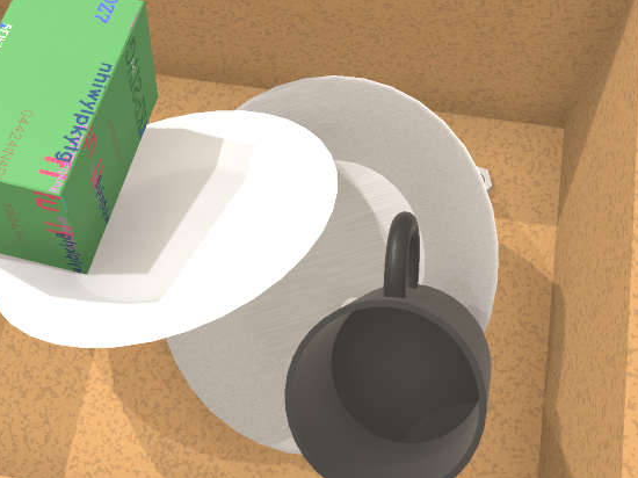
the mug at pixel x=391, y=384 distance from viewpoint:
18 inches
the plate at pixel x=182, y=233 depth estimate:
19 inches
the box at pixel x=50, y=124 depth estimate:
17 inches
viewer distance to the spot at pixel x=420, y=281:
20 inches
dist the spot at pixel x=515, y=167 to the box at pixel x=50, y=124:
12 inches
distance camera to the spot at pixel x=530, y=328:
22 inches
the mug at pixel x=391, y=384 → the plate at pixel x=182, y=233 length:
5 inches
